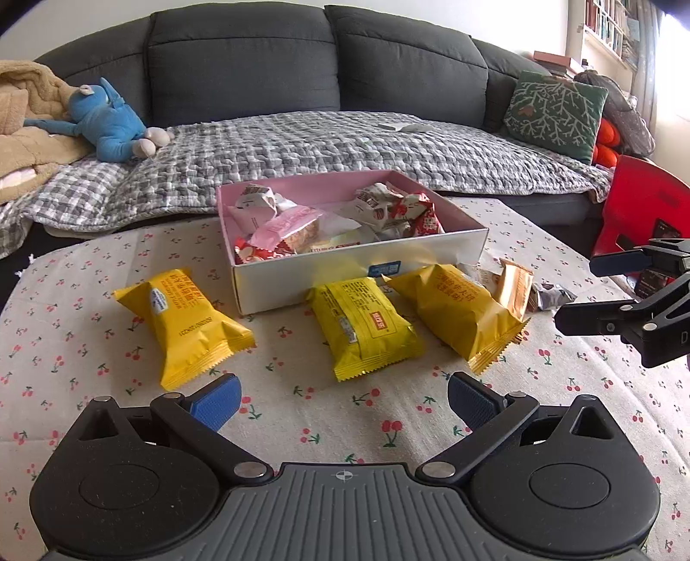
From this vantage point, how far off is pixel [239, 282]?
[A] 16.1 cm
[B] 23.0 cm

[B]

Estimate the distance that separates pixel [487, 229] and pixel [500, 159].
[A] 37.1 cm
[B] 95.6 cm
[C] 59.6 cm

[A]

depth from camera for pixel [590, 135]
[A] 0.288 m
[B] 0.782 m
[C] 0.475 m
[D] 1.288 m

[B]

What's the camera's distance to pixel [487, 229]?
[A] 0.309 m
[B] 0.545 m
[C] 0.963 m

[A]

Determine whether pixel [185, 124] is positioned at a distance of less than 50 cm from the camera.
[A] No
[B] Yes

[A]

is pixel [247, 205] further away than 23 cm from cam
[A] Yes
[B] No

[A]

